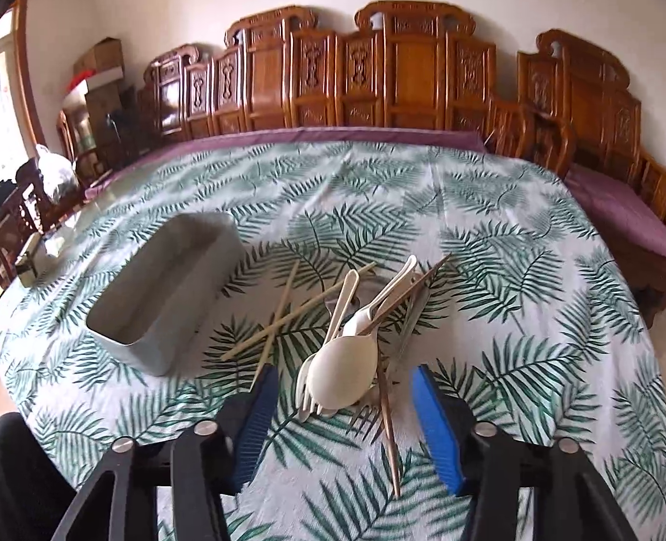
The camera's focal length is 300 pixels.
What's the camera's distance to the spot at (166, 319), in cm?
23.9cm
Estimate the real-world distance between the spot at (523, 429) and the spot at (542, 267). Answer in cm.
22.4cm
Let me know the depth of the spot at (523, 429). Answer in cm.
17.5cm
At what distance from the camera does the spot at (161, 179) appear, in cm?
69.0cm
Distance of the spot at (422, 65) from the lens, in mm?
1012mm
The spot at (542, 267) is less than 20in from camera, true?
yes
